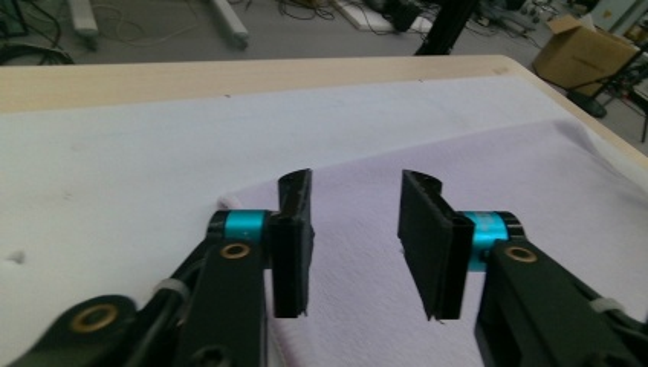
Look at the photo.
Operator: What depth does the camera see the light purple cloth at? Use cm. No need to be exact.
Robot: 16 centimetres
